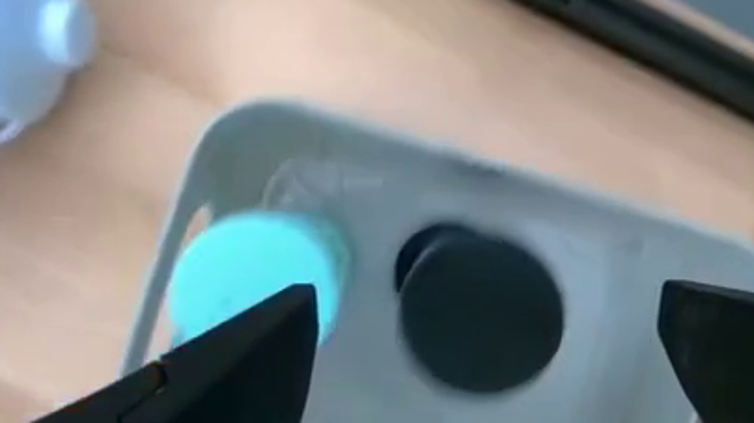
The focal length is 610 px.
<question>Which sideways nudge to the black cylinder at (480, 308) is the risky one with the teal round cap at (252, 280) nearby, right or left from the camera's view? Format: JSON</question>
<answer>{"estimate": "left"}</answer>
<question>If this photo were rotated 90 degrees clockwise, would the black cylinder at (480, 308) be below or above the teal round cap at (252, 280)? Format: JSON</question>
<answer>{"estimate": "below"}</answer>
